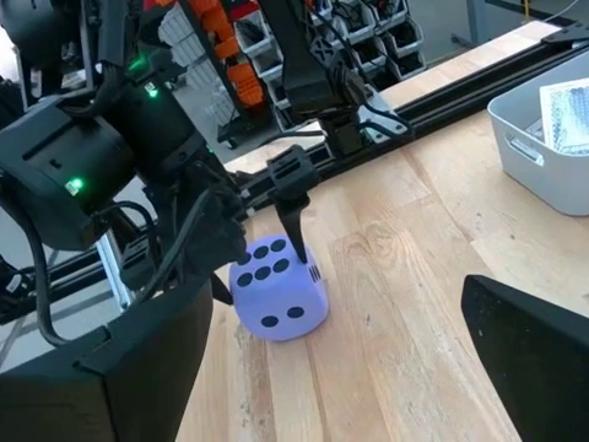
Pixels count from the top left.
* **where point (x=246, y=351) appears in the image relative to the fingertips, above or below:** below
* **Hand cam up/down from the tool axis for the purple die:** down
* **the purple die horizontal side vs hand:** left
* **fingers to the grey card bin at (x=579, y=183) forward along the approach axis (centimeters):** 24.3
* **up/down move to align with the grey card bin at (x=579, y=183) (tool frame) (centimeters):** 3.4 down
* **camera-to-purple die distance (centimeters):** 36.7
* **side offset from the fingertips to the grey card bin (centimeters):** 23.8 to the right
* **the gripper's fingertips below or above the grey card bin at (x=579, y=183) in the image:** below
